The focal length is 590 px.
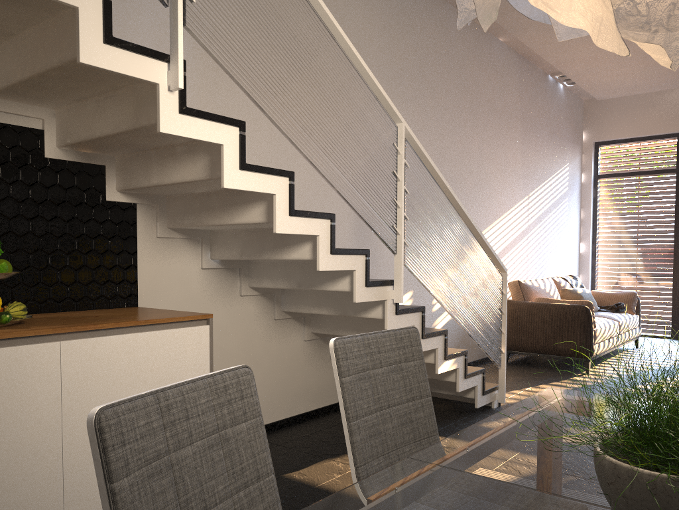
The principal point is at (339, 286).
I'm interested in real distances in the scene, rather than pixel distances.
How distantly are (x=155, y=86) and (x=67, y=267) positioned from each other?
3.40 ft

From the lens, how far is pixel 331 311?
3608 mm

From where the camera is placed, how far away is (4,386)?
1.98 meters

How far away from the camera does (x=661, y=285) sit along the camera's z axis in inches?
335

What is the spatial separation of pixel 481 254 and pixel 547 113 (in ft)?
14.8

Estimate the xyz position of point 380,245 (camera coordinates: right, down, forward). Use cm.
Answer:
(33, -34, 479)

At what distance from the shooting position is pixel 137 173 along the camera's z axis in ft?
9.17

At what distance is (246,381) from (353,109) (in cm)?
201

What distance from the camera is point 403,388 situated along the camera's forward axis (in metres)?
1.84

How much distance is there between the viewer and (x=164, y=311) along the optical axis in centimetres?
281

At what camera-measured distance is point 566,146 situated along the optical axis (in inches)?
329

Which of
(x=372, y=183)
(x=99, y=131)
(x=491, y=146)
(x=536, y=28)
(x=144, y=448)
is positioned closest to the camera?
(x=144, y=448)

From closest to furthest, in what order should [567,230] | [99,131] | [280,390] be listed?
[99,131]
[280,390]
[567,230]

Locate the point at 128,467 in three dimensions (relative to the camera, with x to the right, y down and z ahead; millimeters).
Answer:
(-322, 276, 899)

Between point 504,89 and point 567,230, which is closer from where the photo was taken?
point 504,89

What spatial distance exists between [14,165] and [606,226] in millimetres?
8429

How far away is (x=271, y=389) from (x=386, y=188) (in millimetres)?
1557

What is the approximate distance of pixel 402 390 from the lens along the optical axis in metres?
1.84

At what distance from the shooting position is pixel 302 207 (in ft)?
13.2

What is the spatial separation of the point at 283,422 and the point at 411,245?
151 cm

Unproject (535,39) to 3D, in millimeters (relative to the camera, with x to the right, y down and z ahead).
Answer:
(2041, -2578, 6117)

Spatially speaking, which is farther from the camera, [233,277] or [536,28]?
[536,28]

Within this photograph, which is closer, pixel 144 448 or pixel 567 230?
pixel 144 448
